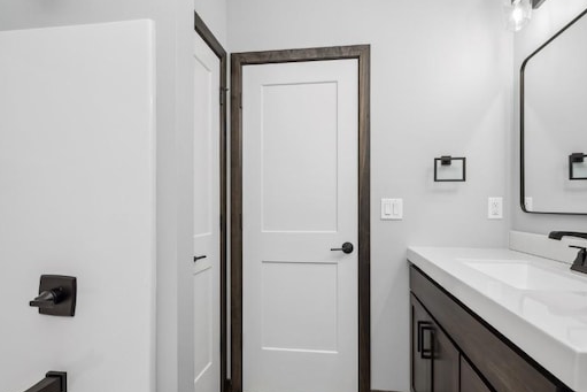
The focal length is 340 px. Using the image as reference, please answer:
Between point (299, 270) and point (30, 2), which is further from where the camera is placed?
point (299, 270)

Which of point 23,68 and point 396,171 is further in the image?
point 396,171

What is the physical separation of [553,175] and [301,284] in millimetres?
1430

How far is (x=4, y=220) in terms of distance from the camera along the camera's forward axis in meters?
1.06

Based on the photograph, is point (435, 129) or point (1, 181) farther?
point (435, 129)

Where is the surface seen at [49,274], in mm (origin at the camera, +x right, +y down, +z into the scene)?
(-716, 233, 1028)

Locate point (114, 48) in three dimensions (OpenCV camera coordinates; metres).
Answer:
(-0.51, -0.42, 1.02)

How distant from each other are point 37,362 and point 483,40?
2.50 metres

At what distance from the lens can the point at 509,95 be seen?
6.37 ft

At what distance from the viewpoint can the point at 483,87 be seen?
1.96m

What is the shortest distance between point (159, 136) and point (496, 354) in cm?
108

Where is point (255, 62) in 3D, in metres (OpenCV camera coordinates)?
(-0.23, -0.82, 2.16)

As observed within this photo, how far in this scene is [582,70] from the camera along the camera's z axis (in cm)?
140

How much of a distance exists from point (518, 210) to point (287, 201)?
1309 mm

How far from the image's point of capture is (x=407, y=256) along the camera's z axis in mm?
1962

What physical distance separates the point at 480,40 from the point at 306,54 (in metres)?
1.01

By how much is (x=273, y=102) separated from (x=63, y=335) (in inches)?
62.9

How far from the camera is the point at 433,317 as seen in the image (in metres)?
1.41

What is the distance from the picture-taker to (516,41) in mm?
1932

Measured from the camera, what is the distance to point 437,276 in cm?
133

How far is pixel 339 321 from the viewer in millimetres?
2027
